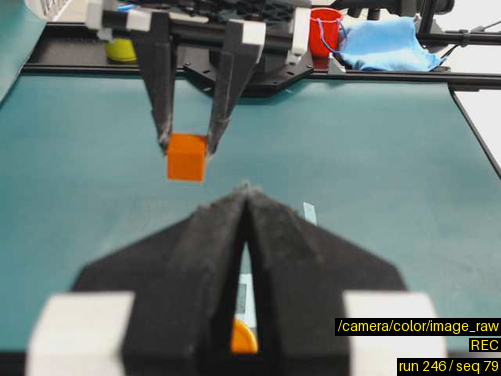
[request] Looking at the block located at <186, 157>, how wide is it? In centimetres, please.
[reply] The real width of the block located at <186, 157> is roughly 2.2 cm.
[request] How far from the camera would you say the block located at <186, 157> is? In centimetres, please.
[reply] From the viewpoint of this photo, the block located at <186, 157> is 27.7 cm away.
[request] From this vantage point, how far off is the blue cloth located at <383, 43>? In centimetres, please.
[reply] The estimated depth of the blue cloth located at <383, 43> from the camera is 87.7 cm.
